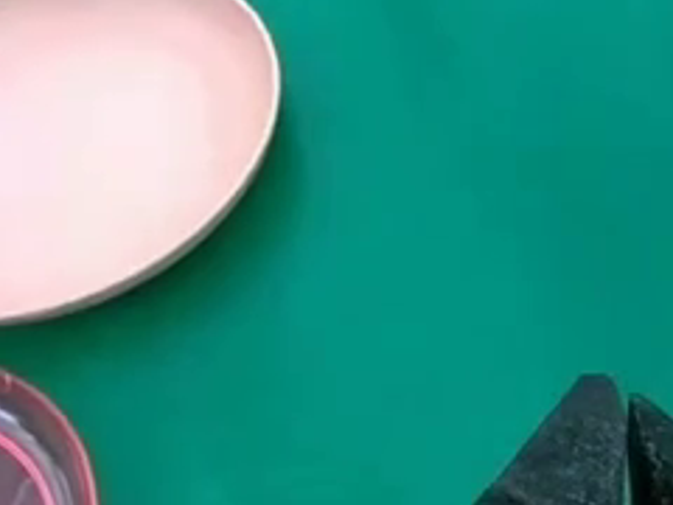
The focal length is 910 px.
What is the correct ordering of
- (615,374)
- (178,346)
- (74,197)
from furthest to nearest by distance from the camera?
1. (74,197)
2. (178,346)
3. (615,374)

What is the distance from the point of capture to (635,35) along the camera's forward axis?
392 mm

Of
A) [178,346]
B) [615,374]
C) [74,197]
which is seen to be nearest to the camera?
[615,374]

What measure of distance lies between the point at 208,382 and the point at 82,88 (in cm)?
15.7

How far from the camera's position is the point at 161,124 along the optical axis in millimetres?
402

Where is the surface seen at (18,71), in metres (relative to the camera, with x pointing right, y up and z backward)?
(-0.135, 0.079, -0.432)

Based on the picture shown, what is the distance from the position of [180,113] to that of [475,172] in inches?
5.02

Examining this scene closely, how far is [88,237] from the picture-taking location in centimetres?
37.7

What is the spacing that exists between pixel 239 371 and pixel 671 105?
0.205 m

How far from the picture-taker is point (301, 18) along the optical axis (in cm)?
43.1

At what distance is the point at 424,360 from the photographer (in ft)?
1.072

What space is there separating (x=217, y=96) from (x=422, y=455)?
0.594 ft

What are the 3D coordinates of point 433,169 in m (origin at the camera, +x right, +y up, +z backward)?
(0.040, 0.034, -0.371)

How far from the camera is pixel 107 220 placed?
0.379 metres

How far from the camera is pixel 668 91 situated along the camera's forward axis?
0.372 m

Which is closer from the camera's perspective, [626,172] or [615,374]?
[615,374]

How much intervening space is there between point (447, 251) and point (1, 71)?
0.218 m

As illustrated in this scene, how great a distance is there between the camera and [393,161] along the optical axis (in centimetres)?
37.7

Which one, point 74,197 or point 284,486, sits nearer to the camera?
point 284,486

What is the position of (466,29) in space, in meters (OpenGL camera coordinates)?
(0.060, 0.101, -0.411)

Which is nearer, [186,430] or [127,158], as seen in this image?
[186,430]

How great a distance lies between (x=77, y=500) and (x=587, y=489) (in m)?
0.276

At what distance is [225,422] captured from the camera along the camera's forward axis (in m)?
0.329
